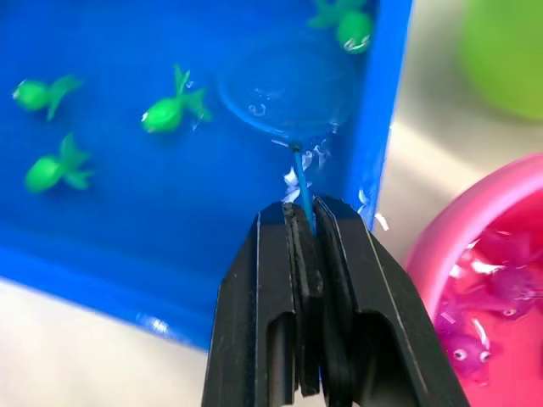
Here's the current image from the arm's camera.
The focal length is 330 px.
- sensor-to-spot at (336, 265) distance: 6cm
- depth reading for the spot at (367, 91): 11cm
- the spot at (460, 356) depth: 14cm
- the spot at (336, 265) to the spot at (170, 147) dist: 13cm
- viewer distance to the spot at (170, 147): 17cm
